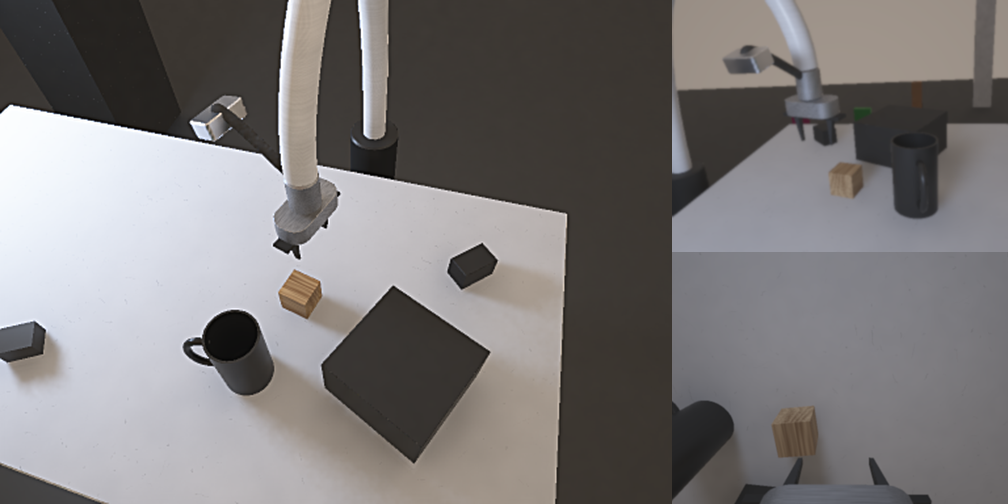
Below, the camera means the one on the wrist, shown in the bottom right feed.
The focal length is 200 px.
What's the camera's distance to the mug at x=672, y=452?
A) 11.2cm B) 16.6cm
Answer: B)
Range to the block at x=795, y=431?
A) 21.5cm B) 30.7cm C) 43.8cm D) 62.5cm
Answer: A)
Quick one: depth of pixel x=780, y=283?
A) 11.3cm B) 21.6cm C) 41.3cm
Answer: B)
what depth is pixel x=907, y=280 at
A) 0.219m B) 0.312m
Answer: A)
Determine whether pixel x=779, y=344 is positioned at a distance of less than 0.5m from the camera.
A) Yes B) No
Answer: A)
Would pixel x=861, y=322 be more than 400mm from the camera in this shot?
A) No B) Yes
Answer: A)
